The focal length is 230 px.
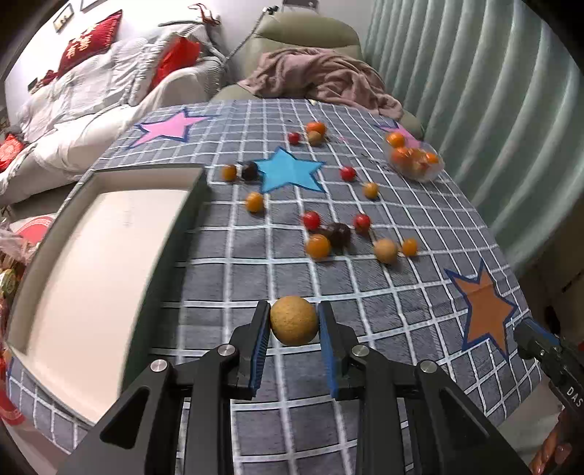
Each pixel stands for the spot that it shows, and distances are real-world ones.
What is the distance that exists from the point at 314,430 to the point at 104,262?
25.5 cm

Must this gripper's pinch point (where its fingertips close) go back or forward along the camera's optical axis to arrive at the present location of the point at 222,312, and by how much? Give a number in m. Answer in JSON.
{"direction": "forward", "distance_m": 0.044}

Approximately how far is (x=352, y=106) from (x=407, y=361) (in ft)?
3.093

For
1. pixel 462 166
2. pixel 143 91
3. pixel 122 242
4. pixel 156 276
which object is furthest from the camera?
pixel 143 91

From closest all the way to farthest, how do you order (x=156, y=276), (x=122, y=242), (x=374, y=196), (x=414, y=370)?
1. (x=414, y=370)
2. (x=156, y=276)
3. (x=122, y=242)
4. (x=374, y=196)

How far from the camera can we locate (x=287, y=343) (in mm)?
106

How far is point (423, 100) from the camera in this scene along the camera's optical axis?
0.802 meters

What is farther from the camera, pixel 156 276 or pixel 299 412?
pixel 156 276

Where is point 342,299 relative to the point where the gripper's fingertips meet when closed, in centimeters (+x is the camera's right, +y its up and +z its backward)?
(4.3, -1.0, -6.5)

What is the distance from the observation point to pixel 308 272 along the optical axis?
210mm

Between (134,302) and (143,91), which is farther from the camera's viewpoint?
(143,91)

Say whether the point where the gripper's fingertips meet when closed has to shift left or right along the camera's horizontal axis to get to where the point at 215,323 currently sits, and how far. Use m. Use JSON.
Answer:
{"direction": "left", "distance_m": 0.064}

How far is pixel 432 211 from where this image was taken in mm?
304

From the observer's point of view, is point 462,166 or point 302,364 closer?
point 302,364

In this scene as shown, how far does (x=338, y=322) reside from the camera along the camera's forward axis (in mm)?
182

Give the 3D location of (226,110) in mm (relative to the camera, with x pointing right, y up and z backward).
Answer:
(-170, 348, -466)

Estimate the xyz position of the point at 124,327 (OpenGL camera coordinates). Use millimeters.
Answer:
(-148, -68, -146)

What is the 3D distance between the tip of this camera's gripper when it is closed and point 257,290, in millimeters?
70

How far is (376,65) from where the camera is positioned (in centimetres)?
108.5

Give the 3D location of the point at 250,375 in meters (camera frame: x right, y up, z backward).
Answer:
(-0.016, -0.044, -0.069)

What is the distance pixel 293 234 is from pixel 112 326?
0.668ft

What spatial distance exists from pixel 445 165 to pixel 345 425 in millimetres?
995

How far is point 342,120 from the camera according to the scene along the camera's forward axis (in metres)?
0.493

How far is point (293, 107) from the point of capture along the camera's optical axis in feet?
1.674

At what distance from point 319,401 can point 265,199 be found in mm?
221

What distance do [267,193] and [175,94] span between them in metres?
0.838

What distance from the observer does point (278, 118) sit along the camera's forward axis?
17.59 inches
